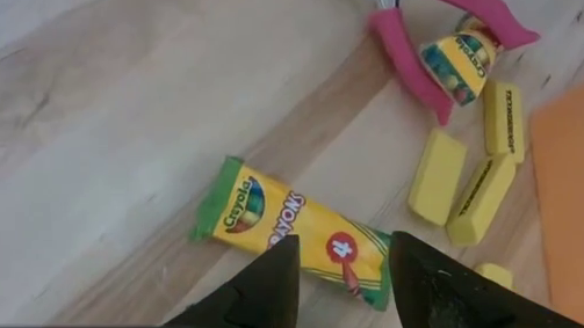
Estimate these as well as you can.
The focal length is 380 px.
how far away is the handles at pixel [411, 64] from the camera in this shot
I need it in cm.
20.7 cm.

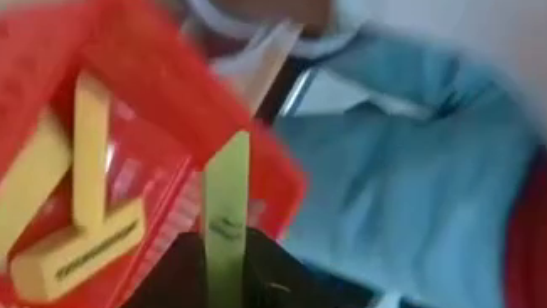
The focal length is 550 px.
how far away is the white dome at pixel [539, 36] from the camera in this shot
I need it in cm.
13.8 cm.

